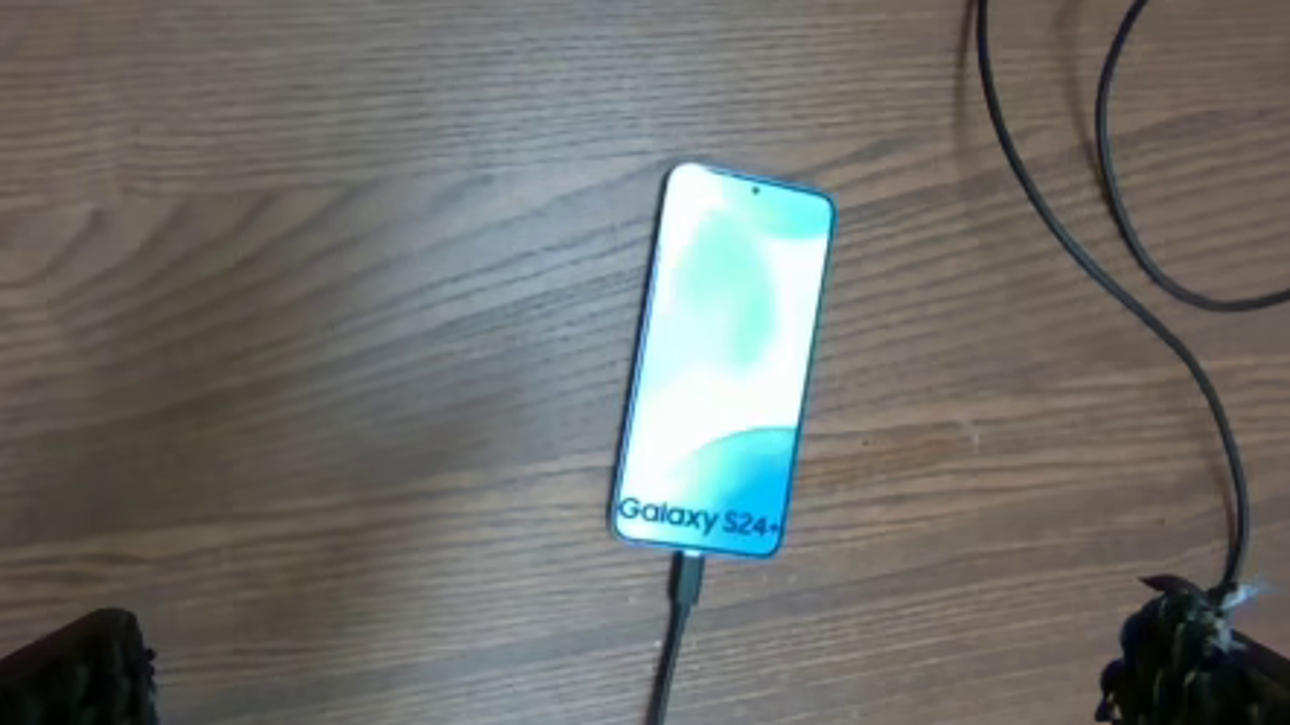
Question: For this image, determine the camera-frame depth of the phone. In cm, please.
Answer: 39.8

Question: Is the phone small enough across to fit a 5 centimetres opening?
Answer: no

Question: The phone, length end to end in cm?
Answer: 15.7

